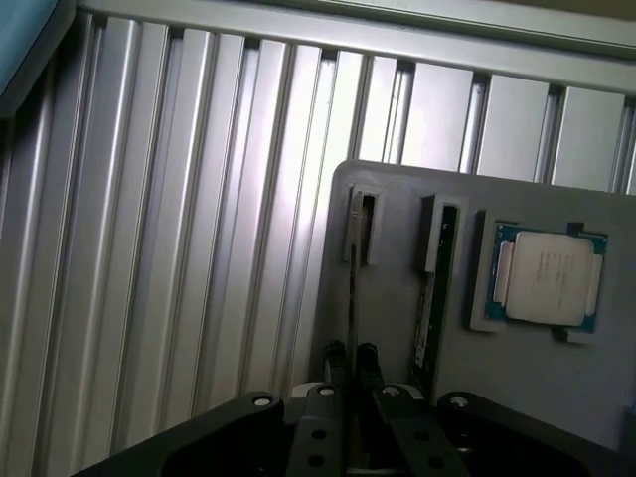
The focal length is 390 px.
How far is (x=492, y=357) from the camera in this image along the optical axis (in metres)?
0.19

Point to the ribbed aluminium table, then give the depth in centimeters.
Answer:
(178, 248), 20.3 centimeters

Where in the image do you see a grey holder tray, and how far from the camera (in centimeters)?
[397, 199], 19.3 centimeters

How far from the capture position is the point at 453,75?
0.658ft

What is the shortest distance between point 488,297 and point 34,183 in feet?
0.77

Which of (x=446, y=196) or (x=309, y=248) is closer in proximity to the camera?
(x=446, y=196)

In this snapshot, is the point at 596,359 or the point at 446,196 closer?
the point at 446,196

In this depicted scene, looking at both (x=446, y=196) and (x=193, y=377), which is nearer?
(x=446, y=196)

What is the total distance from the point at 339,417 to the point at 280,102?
6.32 inches

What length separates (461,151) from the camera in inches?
7.92

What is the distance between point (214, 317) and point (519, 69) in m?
0.20

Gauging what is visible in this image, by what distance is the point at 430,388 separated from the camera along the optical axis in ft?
0.56

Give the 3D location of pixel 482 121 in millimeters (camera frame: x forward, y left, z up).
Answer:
(202, -86, 63)

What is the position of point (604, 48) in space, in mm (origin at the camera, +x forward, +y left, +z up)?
(199, -148, 100)

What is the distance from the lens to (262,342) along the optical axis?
20.4 centimetres

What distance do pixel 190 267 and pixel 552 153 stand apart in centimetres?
19.8

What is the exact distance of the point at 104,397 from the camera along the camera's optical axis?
20.4 cm

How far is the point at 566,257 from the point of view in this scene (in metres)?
0.18

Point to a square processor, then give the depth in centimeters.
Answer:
[549, 279], 17.9 centimeters

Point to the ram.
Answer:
(353, 283)

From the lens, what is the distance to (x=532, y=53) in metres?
0.20
